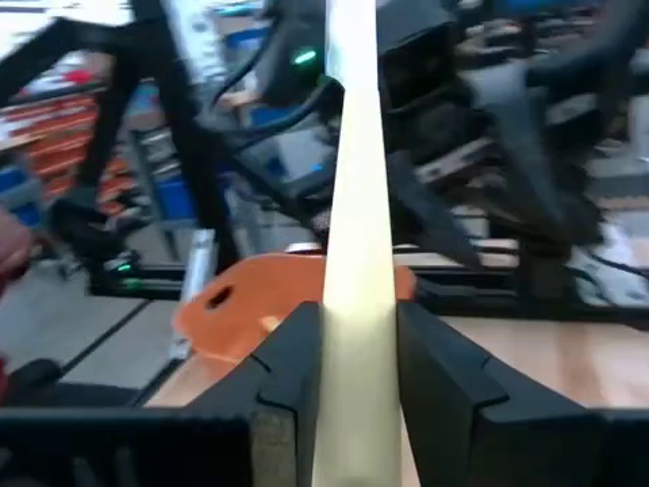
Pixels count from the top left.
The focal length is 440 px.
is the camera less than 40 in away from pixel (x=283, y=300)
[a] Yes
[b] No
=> [a] Yes
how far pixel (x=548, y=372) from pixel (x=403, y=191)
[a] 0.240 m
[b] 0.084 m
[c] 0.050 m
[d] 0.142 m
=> [a] 0.240 m
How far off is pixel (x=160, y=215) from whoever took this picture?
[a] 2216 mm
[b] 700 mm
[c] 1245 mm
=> [a] 2216 mm
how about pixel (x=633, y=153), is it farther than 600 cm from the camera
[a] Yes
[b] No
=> [b] No
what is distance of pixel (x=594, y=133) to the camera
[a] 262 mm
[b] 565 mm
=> [a] 262 mm
